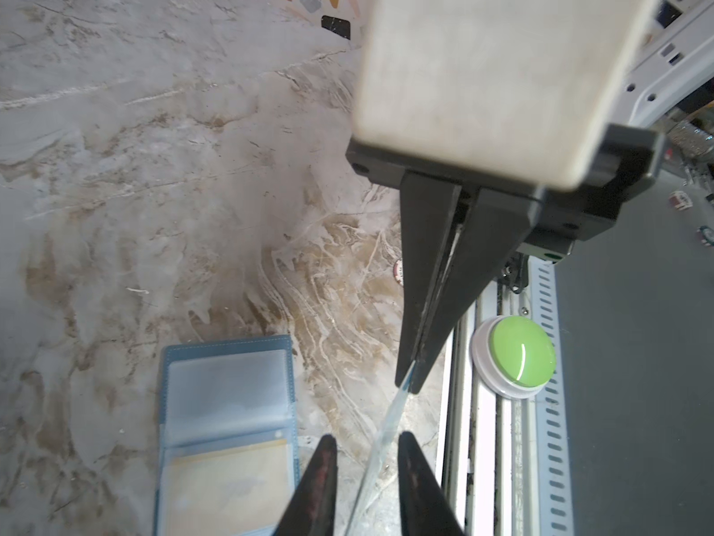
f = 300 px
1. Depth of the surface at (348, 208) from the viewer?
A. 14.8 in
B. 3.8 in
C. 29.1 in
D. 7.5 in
A
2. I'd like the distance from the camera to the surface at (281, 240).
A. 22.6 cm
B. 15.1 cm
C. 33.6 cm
C
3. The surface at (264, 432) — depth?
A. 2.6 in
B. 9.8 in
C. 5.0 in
B
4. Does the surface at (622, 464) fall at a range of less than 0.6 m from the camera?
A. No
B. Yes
B
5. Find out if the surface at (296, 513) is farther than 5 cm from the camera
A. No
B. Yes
B
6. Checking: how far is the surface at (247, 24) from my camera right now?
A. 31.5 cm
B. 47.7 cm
B
